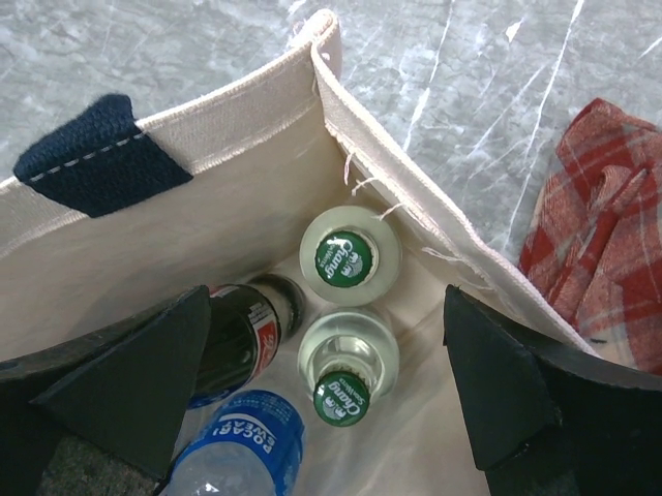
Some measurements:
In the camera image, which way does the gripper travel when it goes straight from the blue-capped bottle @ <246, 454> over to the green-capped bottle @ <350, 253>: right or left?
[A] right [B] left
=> A
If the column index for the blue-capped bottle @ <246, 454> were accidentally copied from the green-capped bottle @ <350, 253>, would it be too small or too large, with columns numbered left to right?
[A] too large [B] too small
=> A
